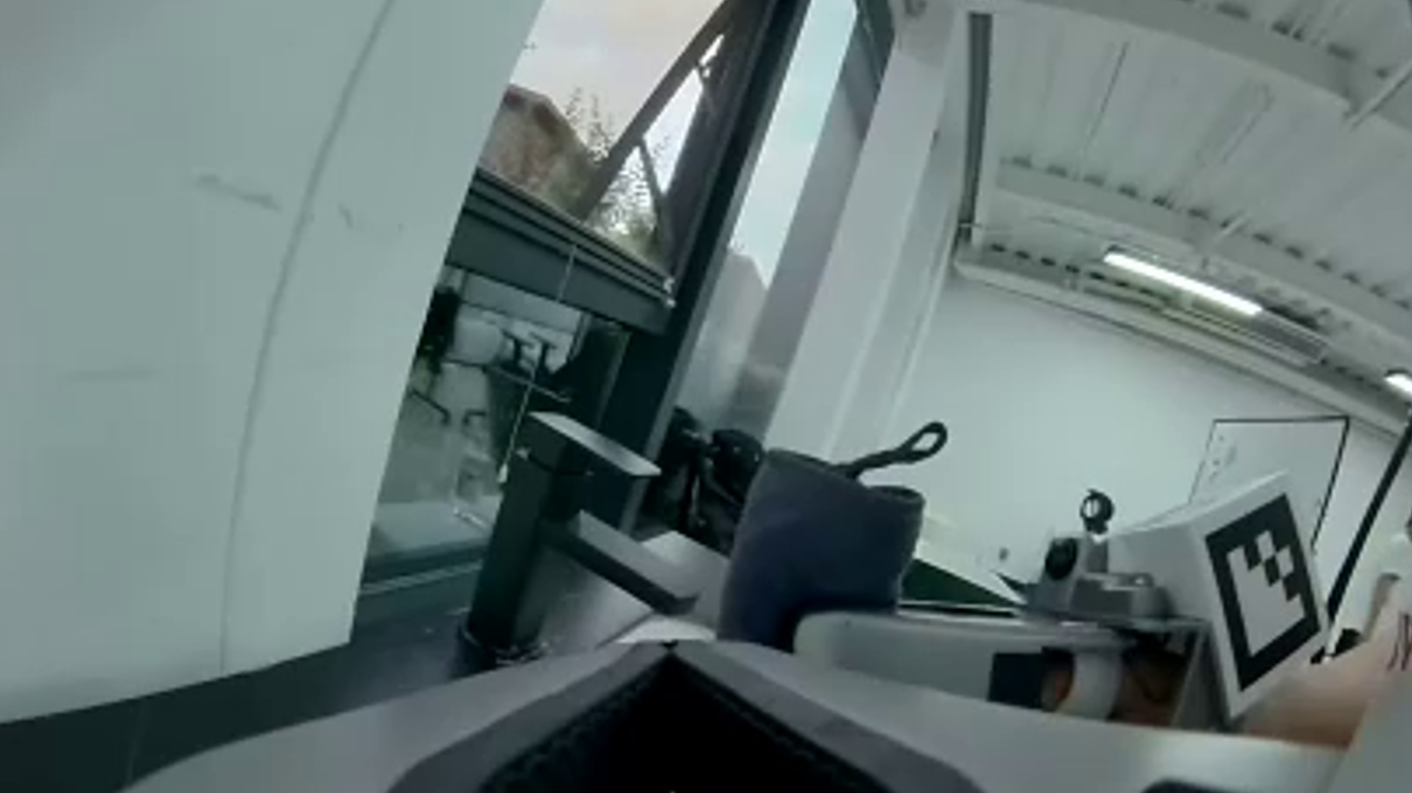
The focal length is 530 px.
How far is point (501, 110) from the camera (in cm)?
68.5
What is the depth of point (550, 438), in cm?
34.9
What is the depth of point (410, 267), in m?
0.307
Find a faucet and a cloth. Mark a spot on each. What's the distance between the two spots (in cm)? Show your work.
Faucet: at (557, 508), depth ≈ 35.3 cm
Cloth: at (816, 543), depth ≈ 15.6 cm
Difference across the image ≈ 12.5 cm
Depth difference = 35.3 − 15.6 = 19.7 cm
Straight-line distance = √(difference across the image² + depth difference²) = √(12.5² + 19.7²) = 23.3 cm
